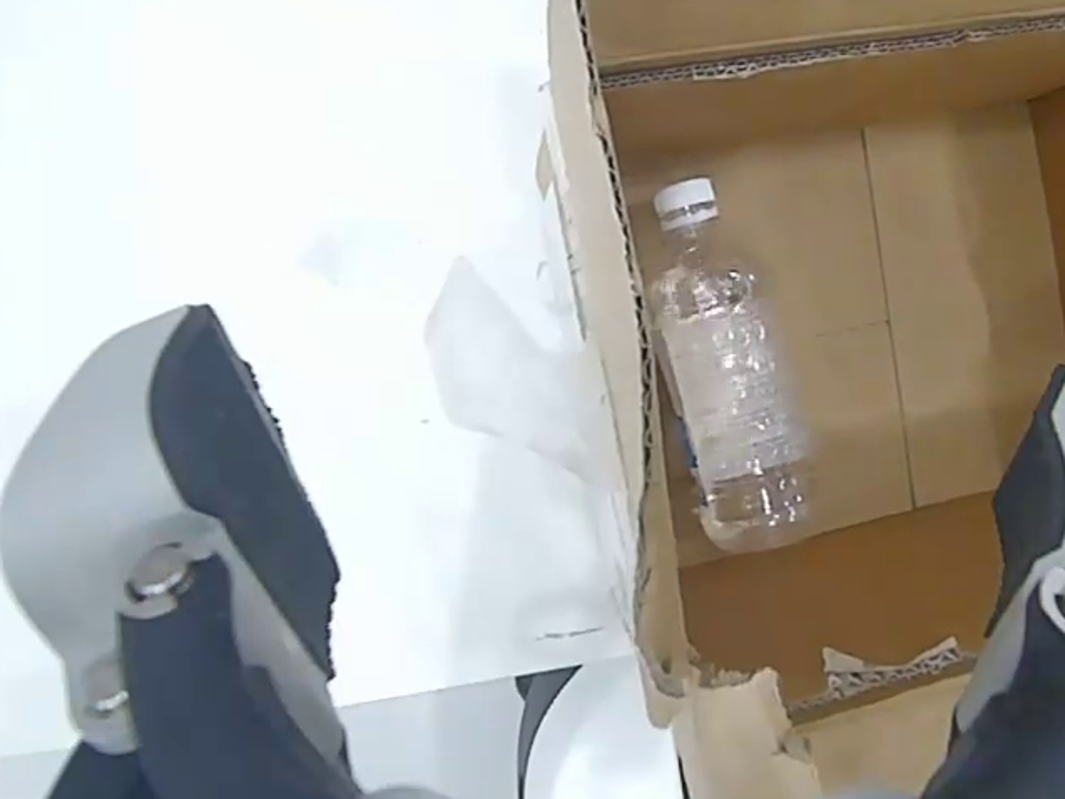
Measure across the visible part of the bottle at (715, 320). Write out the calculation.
Real size: about 18.8 cm
Edges: (682, 180), (769, 545)
Size in the image = sqrt((769 - 682)^2 + (545 - 180)^2) = 375 px
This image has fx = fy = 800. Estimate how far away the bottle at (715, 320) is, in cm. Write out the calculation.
Distance = focal length * real size / size in the image = 800 * 18.8 / 375 = 40.1 cm
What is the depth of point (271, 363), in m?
0.397
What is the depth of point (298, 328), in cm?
39.9
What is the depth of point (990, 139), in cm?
46.5
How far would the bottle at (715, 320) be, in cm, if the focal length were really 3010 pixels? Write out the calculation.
Distance = focal length * real size / size in the image = 3010 * 18.8 / 375 = 150.9 cm
